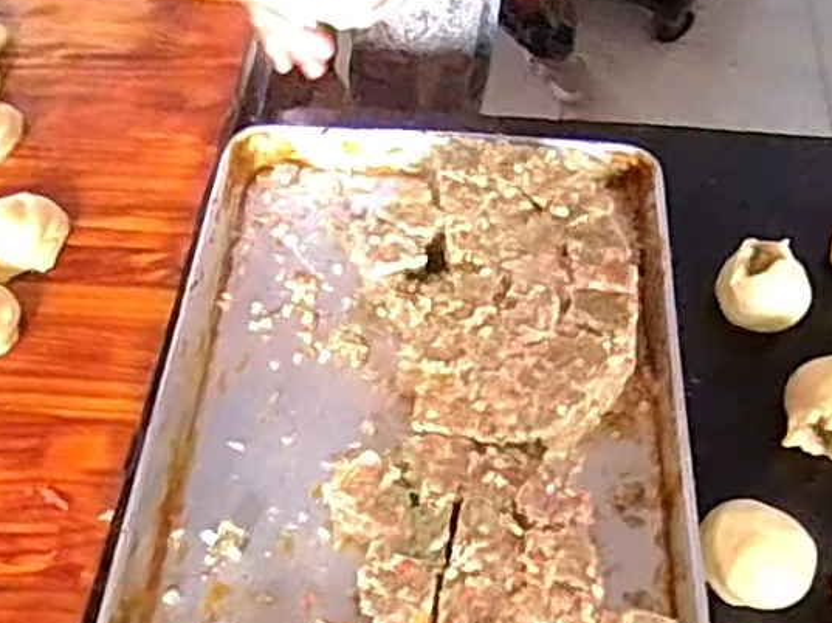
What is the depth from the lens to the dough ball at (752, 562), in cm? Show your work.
Opposite edges: (701, 555), (817, 555)
Real size across the line of sight: about 8.2 cm
Size in pixels = 817 - 701 = 116 px
Focal length: about 890 px
Depth = focal length * real size / size in pixels = 890 * 8.2 / 116 = 62.9 cm
